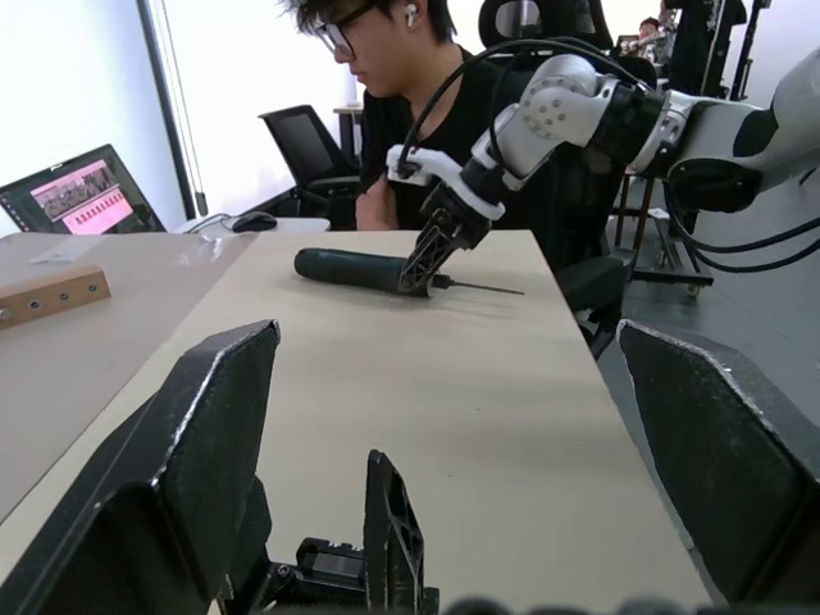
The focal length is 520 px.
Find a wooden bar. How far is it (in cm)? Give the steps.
Pixel: (45, 297)
Endpoints: (45, 275), (56, 313)
Size in the image = √((56 - 45)² + (313 - 275)²) = 40 px
Actual size ≈ 4.0 cm
Distance = focal length · actual size / size in the image = 520 · 4.0 / 40 = 52.0 cm
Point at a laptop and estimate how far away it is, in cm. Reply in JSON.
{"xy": [76, 192], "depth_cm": 94.7}
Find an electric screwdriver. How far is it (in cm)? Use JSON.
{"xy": [365, 269], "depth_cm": 55.4}
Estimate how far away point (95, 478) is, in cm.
5.9
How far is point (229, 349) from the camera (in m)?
0.078
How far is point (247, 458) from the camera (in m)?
0.082
